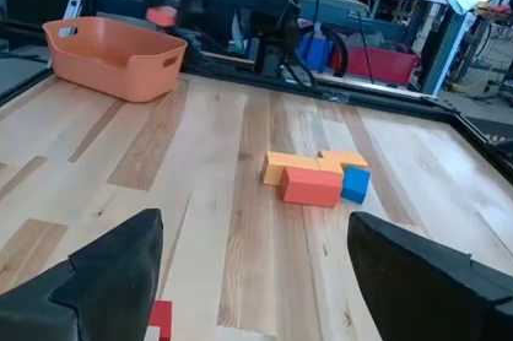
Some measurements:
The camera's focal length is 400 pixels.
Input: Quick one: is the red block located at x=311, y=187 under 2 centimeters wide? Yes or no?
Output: No.
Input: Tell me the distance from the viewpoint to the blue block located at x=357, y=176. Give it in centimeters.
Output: 48.1 centimeters.
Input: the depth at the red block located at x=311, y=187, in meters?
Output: 0.432 meters.
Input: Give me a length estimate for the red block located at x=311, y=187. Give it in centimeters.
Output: 6.5 centimeters.
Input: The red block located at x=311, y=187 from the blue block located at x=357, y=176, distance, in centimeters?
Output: 8.4 centimeters.
